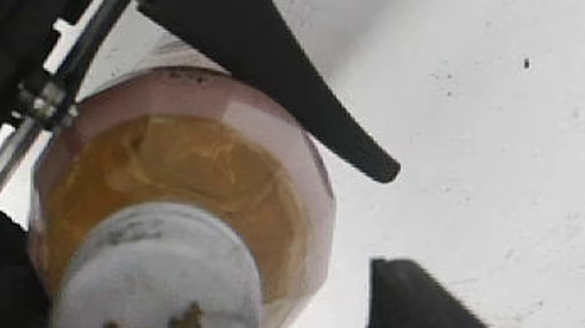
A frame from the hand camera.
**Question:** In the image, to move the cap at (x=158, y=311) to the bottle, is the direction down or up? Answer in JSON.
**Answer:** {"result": "up"}

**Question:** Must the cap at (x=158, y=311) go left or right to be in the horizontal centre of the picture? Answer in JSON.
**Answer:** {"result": "right"}

